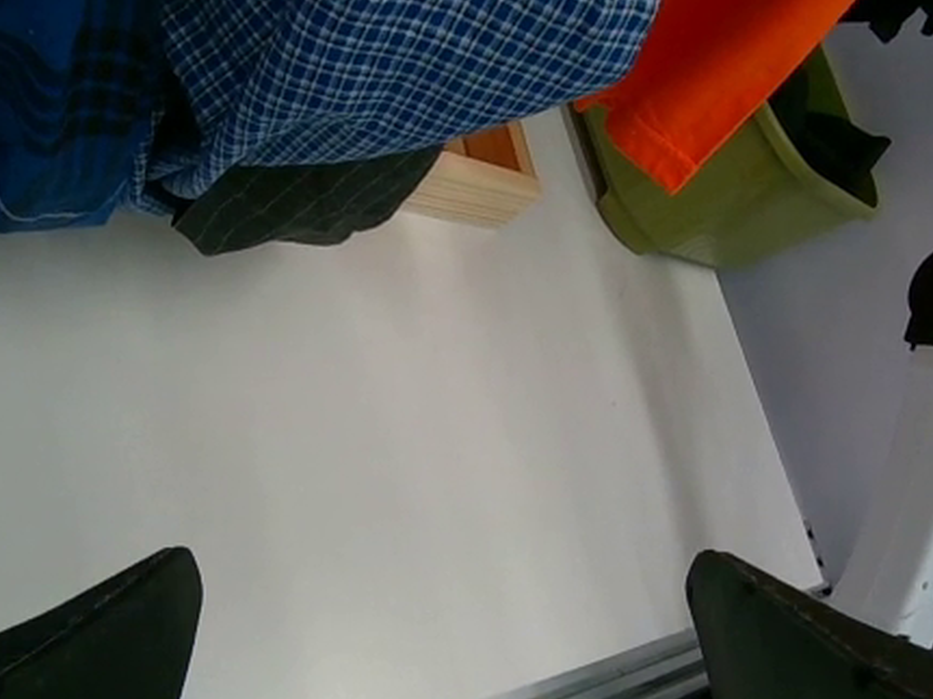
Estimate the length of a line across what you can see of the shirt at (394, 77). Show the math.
Actual size ≈ 13.6 cm
Edges: (178, 77), (618, 77)
Size in the image = 618 - 178 = 440 px
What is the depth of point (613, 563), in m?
0.624
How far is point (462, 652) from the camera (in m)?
0.508
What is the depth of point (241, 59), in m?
0.252
